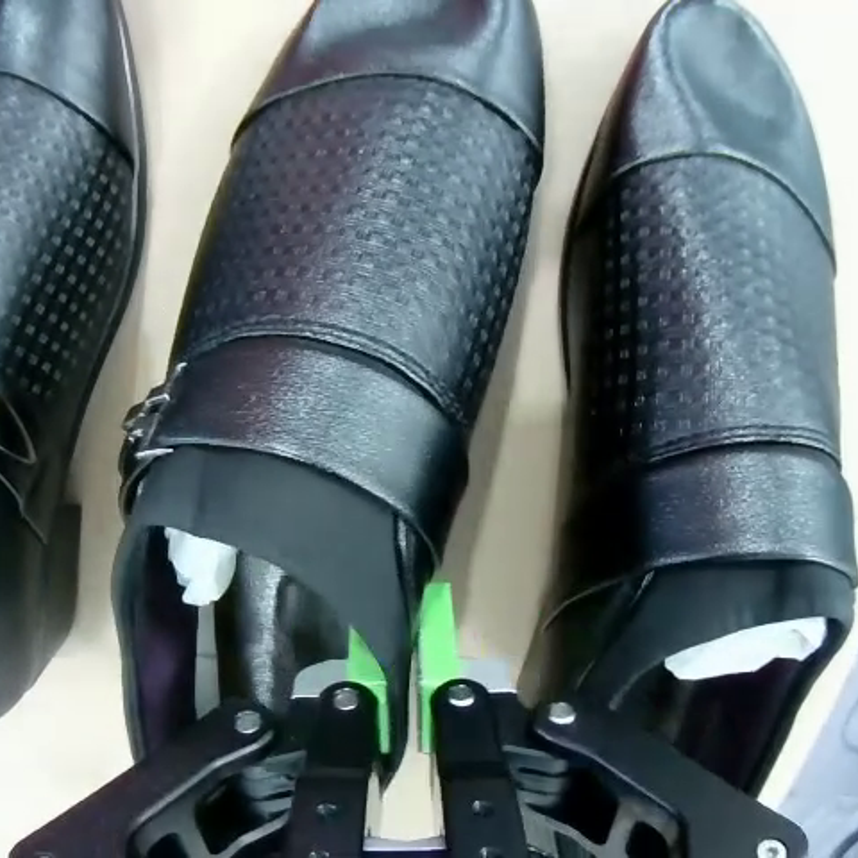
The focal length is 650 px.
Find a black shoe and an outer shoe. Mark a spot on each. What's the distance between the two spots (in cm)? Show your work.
Black shoe: at (710, 522), depth ≈ 11.3 cm
Outer shoe: at (297, 442), depth ≈ 11.1 cm
Difference across the image ≈ 7.8 cm
Depth difference = 11.3 − 11.1 = 0.2 cm
Distance = √(difference across the image² + depth difference²) = √(7.8² + 0.2²) = 7.8 cm
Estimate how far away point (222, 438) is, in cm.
11.2
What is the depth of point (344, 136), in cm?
13.6
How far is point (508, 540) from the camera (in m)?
0.21
